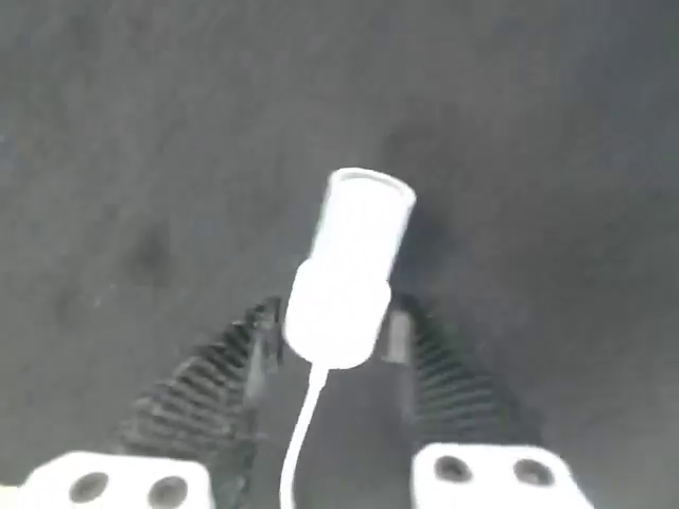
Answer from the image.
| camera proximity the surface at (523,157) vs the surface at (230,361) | the surface at (230,361) |
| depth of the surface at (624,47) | 13.2 centimeters |
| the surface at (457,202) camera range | 14.7 centimeters |
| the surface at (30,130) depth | 13.8 centimeters |
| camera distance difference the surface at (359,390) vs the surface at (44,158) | 3.0 centimeters |
